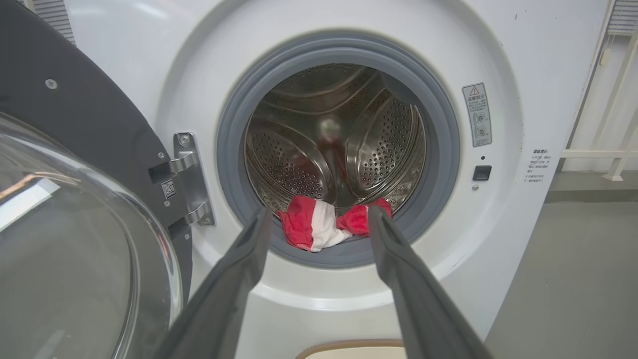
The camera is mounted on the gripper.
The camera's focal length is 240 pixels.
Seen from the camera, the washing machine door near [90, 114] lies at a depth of 19.9 cm.
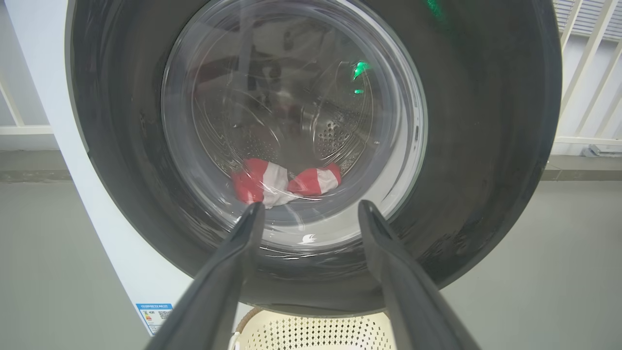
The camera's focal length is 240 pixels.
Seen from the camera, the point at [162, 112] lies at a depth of 31.0 cm.
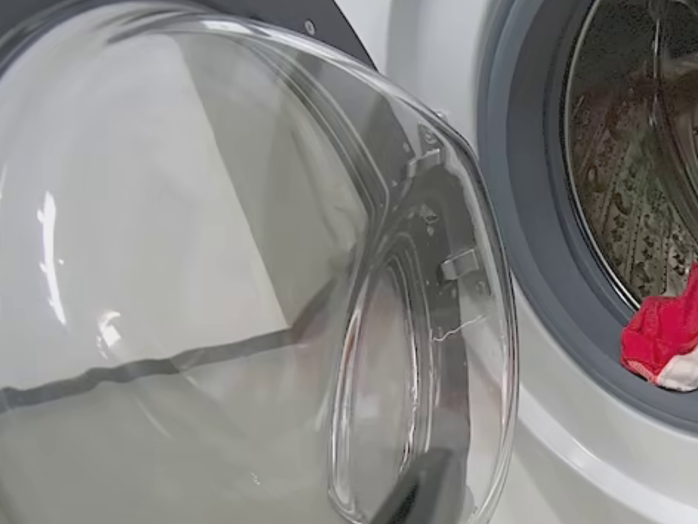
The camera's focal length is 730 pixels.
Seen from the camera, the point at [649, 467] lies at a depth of 50.9 cm.
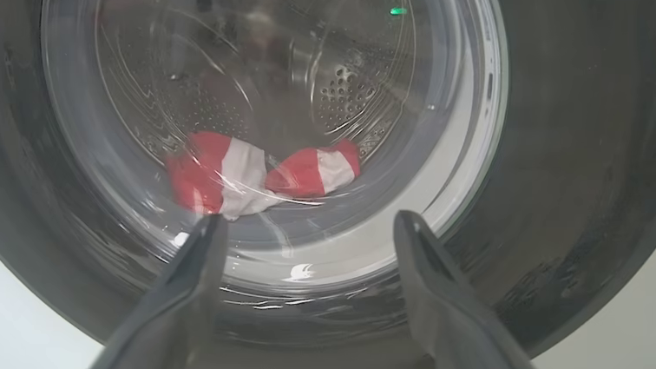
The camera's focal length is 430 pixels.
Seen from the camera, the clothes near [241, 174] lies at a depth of 46.4 cm.
